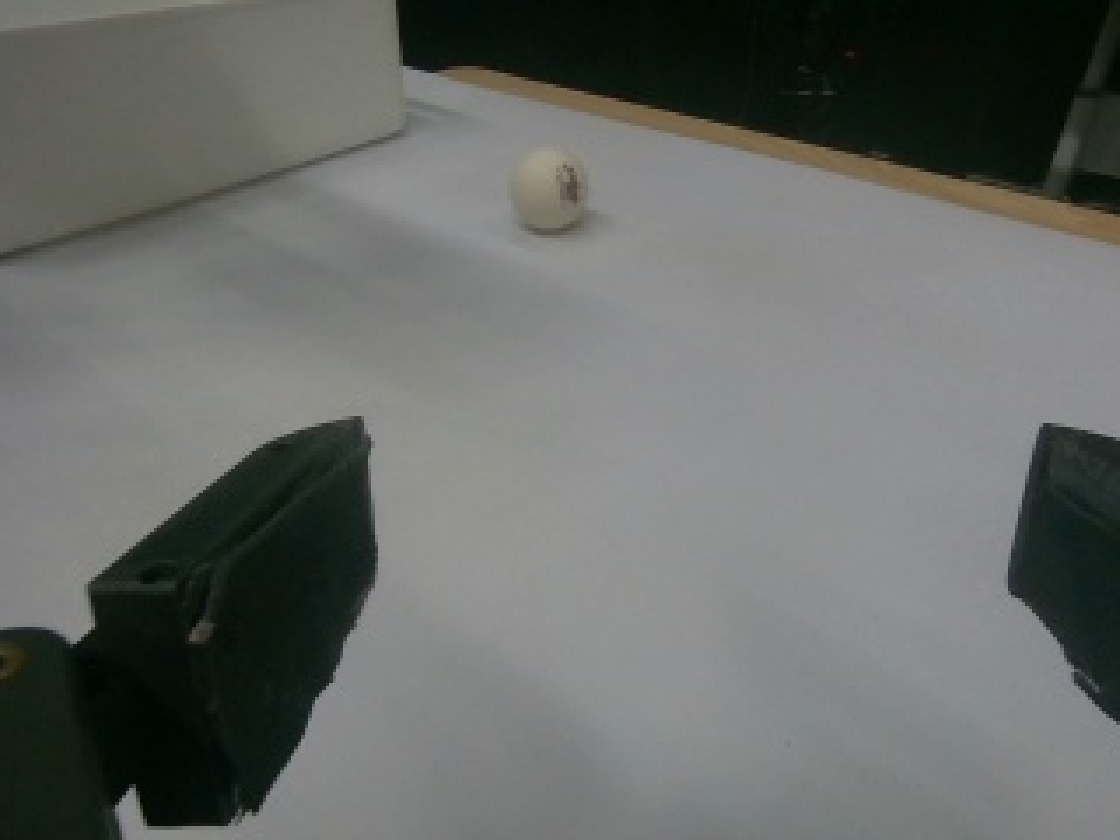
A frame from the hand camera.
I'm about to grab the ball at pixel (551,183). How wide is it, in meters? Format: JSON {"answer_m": 0.036}
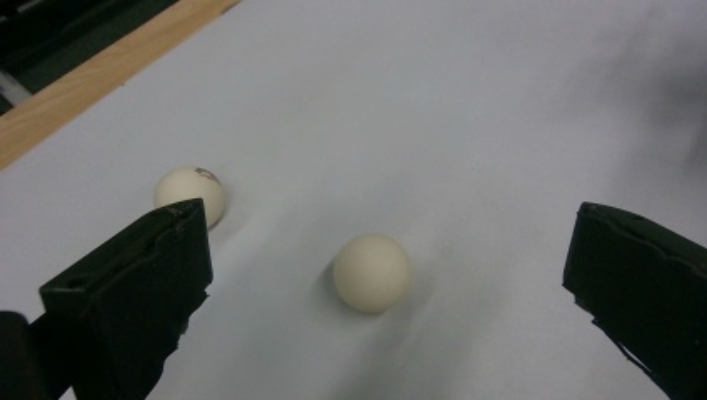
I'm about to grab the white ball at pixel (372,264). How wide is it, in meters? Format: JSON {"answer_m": 0.037}
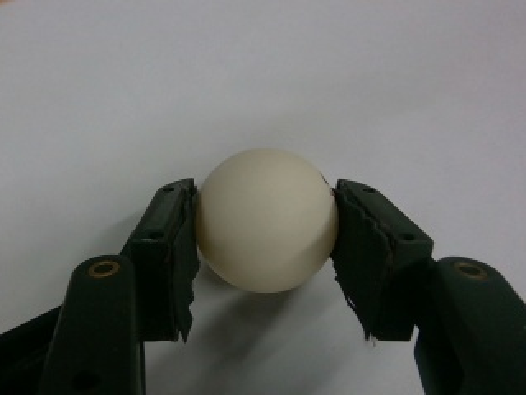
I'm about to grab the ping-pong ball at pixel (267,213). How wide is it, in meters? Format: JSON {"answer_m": 0.031}
